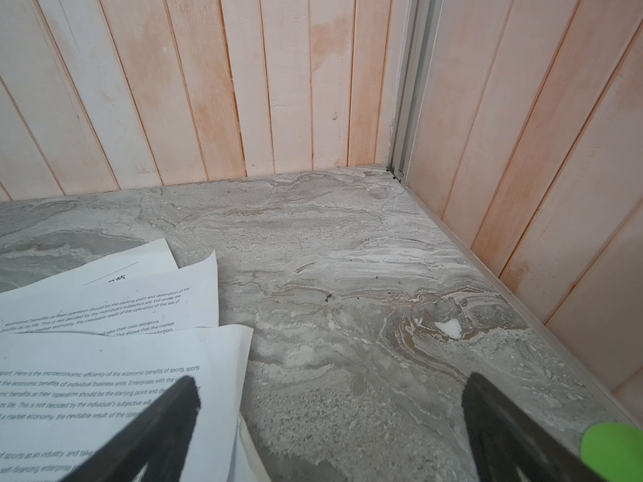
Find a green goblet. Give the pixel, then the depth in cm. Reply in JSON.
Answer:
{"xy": [635, 455], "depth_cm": 16.3}

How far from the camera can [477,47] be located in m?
0.327

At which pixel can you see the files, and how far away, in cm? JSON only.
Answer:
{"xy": [84, 376], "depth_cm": 19.9}

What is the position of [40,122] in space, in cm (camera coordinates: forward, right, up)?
(37.6, -38.8, 15.4)

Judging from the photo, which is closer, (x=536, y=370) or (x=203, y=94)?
(x=536, y=370)

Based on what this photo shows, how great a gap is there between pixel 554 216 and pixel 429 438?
0.787 ft

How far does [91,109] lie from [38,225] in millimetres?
164

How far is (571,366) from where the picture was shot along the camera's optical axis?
0.675 feet

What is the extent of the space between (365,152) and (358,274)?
0.299 meters

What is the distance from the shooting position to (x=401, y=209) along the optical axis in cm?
37.2

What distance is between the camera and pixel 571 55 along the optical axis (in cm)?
23.6

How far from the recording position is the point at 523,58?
0.908 ft

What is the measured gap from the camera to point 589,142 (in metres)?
0.232

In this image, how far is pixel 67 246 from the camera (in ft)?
1.023

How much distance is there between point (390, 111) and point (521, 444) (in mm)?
492

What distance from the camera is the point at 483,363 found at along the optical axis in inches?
8.18

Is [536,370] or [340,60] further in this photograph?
[340,60]

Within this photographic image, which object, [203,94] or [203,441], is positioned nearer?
[203,441]

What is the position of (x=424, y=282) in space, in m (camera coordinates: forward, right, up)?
(0.271, 0.104, -0.039)
